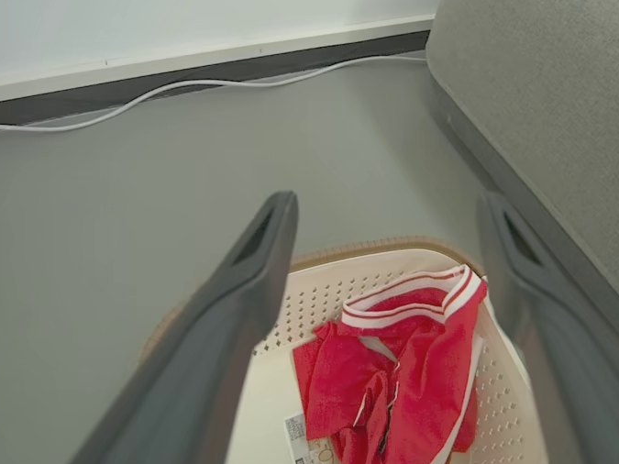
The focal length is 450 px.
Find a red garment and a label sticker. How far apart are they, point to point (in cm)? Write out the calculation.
Red garment: at (390, 405), depth ≈ 39.1 cm
Label sticker: at (312, 454), depth ≈ 42.0 cm
Difference in the image plane ≈ 9.4 cm
Depth difference = 42.0 - 39.1 = 2.9 cm
Total distance = √(difference in the image plane² + depth difference²) = √(9.4² + 2.9²) = 9.8 cm
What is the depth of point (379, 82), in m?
0.767
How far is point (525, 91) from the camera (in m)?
0.492
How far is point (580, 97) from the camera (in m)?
0.439
